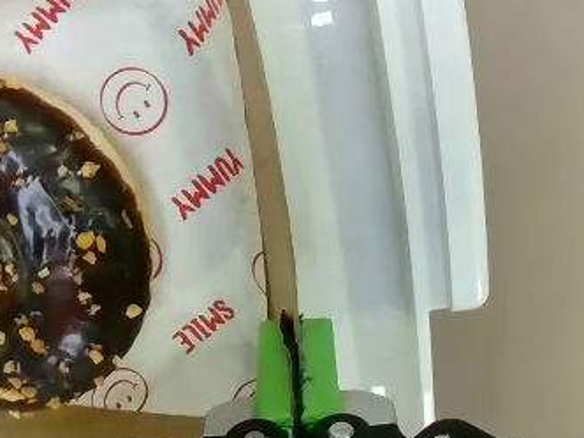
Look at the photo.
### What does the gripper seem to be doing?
It seems to be gripping the edge of a cardboard box.

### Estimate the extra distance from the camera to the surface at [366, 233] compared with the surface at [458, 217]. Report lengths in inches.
1.0

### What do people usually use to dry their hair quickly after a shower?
A hair dryer

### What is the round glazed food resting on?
It is resting on white paper printed with red words and smiley faces.

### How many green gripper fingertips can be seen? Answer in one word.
Two

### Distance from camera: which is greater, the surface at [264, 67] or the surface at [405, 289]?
surface at [405, 289]

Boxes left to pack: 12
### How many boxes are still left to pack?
12 boxes

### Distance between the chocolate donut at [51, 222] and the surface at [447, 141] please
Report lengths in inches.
3.7

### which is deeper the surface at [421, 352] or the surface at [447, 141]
surface at [421, 352]

